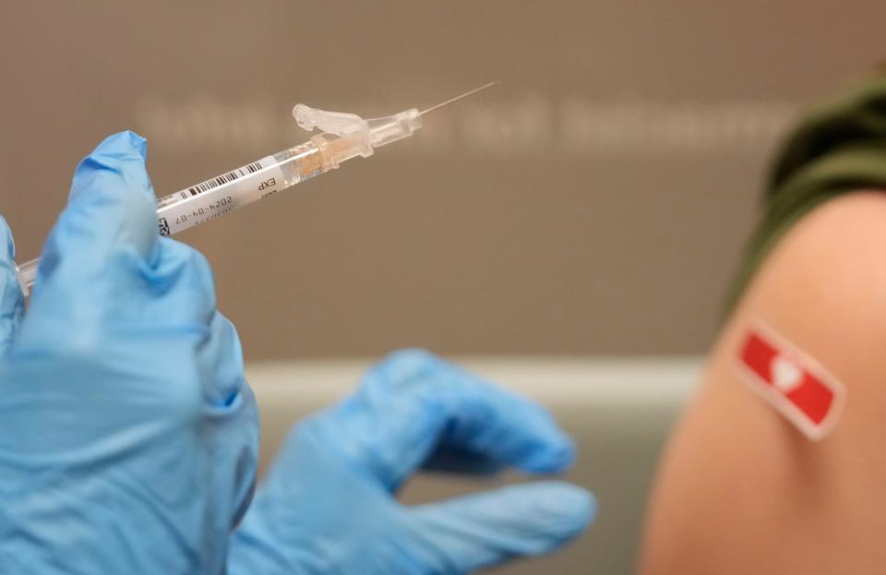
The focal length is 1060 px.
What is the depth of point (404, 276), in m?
0.34
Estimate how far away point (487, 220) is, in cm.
32.9
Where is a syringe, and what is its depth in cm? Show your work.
Position in the image: (279, 167)
Endpoints: (20, 278), (496, 82)
Size in pixels = sqrt((496 - 20)^2 + (278 - 82)^2) = 515 px
True size: about 10.4 cm
Distance = focal length * true size / size in pixels = 1060 * 10.4 / 515 = 21.4 cm
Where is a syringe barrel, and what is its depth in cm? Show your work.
Position in the image: (223, 195)
Endpoints: (18, 278), (320, 153)
Size in pixels = sqrt((320 - 18)^2 + (278 - 153)^2) = 327 px
True size: about 6.6 cm
Distance = focal length * true size / size in pixels = 1060 * 6.6 / 327 = 21.4 cm
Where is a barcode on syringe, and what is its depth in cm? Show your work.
Position in the image: (221, 179)
Endpoints: (181, 195), (262, 165)
Size in pixels = sqrt((262 - 181)^2 + (195 - 165)^2) = 86 px
True size: about 1.7 cm
Distance = focal length * true size / size in pixels = 1060 * 1.7 / 86 = 21.0 cm
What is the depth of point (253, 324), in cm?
34.1
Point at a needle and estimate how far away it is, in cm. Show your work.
Position in the image: (460, 97)
Endpoints: (420, 114), (498, 81)
Size in pixels = sqrt((498 - 420)^2 + (114 - 81)^2) = 85 px
True size: about 2.0 cm
Distance = focal length * true size / size in pixels = 1060 * 2.0 / 85 = 24.9 cm
